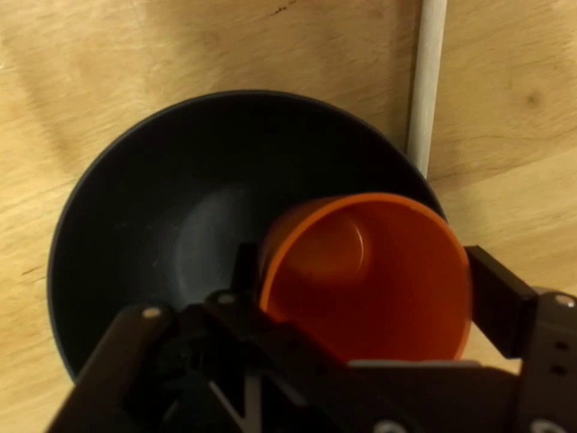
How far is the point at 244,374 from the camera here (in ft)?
0.32

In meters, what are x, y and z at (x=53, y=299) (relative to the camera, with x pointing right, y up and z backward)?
(-0.098, -0.035, -0.181)

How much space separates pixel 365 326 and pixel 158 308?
12.0 centimetres

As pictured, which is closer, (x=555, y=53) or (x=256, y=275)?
(x=256, y=275)

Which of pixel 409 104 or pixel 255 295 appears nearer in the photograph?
pixel 255 295

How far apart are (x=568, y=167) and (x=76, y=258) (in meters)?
0.26

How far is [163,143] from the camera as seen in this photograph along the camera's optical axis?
7.43 inches

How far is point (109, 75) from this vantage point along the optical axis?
0.757 ft

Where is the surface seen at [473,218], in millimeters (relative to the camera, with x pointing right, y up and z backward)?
(105, -1, -252)

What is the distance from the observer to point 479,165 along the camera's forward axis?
0.811 feet

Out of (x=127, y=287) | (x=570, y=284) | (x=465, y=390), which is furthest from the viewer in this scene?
(x=570, y=284)

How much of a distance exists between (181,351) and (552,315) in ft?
0.31

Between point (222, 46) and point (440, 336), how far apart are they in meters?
0.17

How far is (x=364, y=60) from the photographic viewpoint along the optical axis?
0.770 feet

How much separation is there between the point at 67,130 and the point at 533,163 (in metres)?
0.26

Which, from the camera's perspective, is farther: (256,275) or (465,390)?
(256,275)

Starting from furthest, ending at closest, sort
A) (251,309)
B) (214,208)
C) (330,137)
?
1. (214,208)
2. (330,137)
3. (251,309)

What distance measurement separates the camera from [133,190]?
0.662ft

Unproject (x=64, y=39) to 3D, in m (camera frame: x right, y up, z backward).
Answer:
(-0.116, 0.091, -0.227)

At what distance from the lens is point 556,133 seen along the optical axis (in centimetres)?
24.6

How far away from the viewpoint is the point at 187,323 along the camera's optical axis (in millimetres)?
116

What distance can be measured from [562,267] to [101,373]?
0.856 feet

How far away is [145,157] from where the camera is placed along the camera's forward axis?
7.52 inches
